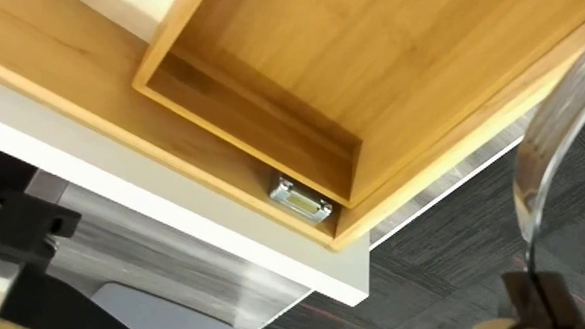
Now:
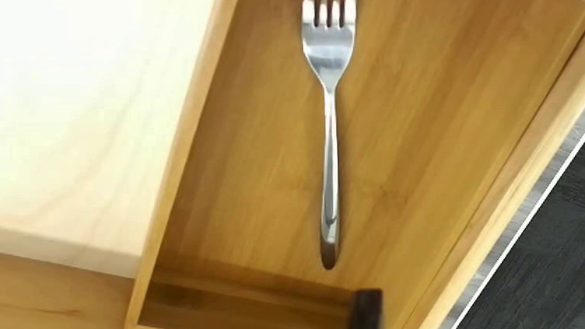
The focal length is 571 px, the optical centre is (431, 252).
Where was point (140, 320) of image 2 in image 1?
[149, 83]
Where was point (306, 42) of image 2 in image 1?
out of view
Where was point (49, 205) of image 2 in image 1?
out of view
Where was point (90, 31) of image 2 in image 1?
out of view
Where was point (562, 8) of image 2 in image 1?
out of view
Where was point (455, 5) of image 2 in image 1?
out of view
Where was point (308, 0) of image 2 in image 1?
out of view
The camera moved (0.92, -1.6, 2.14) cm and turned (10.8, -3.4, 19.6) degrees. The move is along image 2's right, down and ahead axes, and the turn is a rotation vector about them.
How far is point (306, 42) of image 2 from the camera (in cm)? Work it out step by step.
In image 1: out of view, so can't triangulate
Estimated depth ~ 29.7 cm
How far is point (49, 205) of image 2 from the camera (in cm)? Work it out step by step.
In image 1: out of view, so can't triangulate
Estimated depth ~ 32.4 cm
